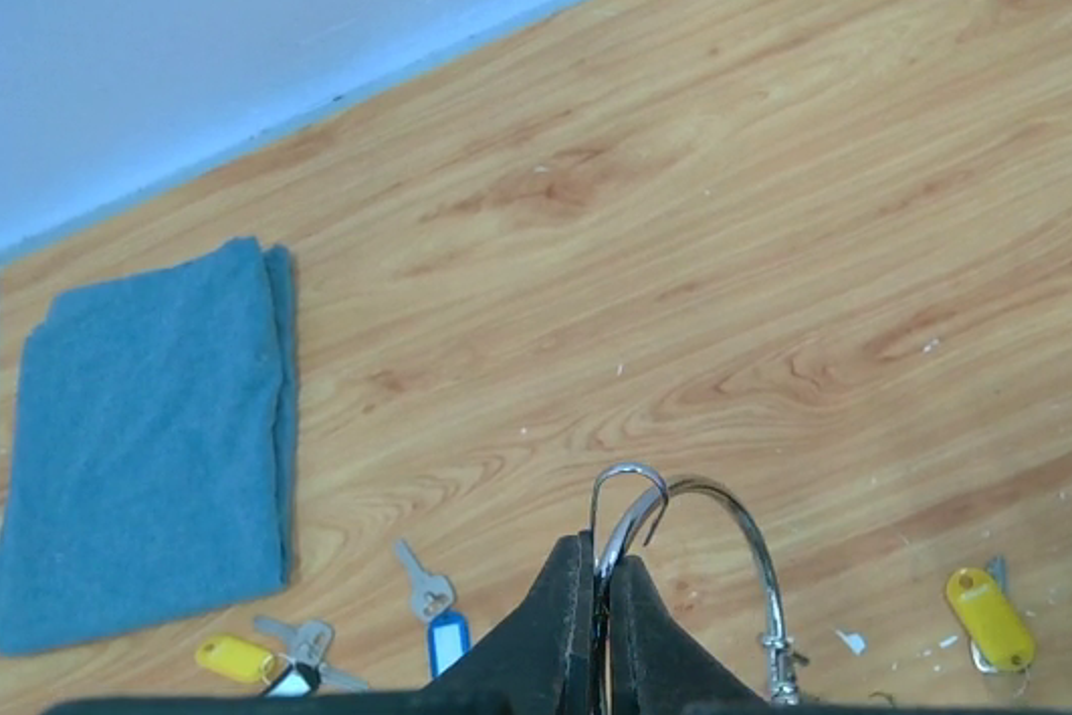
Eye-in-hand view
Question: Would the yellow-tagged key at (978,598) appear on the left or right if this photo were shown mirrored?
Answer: left

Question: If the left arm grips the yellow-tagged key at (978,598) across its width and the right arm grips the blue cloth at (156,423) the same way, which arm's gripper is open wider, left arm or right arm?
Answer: right arm

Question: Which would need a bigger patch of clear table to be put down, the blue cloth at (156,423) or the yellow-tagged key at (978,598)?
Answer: the blue cloth

